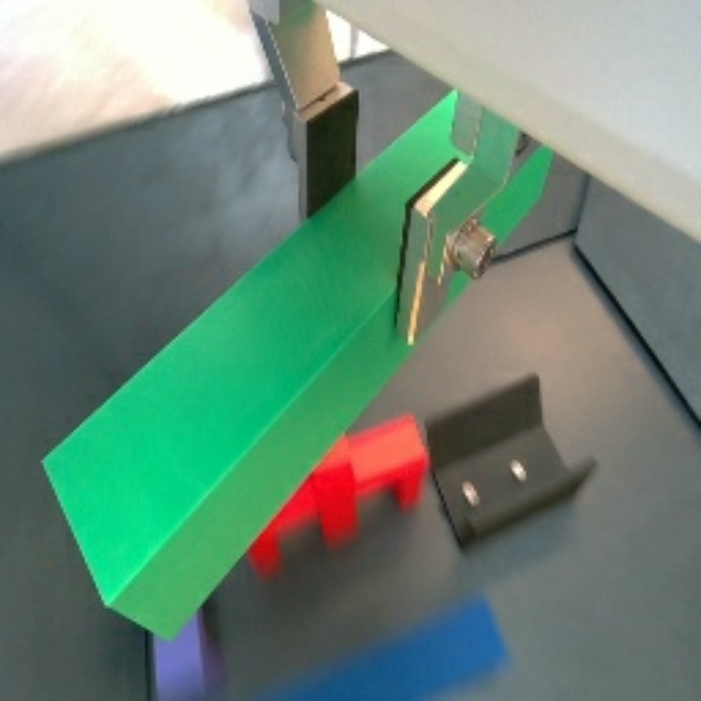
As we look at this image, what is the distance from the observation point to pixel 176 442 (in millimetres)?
119

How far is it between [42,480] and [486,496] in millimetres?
383

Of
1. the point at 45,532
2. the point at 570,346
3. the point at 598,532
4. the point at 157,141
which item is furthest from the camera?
the point at 570,346

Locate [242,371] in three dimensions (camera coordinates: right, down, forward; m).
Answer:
(-0.030, 0.004, 0.129)

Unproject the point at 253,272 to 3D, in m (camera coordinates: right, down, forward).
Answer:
(-0.030, -0.021, 0.147)

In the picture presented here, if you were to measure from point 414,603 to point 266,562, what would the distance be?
0.426 ft

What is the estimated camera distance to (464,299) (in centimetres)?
51.5

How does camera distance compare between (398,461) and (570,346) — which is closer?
(398,461)

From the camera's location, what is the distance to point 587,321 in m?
0.492

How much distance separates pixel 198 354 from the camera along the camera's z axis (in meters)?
0.131

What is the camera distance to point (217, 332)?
13.5 cm

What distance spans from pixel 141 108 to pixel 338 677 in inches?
18.24

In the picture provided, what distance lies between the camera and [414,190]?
0.549ft

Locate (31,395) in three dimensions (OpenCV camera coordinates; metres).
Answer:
(-0.274, 0.028, 0.374)

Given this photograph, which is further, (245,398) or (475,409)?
(475,409)

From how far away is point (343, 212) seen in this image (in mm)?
161

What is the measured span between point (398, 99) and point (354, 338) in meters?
0.411

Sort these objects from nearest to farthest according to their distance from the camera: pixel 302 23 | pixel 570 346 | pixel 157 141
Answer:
pixel 302 23 < pixel 157 141 < pixel 570 346

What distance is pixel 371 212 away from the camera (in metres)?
0.162

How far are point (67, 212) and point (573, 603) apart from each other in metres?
0.554

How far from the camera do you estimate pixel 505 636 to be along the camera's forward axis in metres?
0.348

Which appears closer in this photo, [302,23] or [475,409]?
[302,23]

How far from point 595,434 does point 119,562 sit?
0.447 m
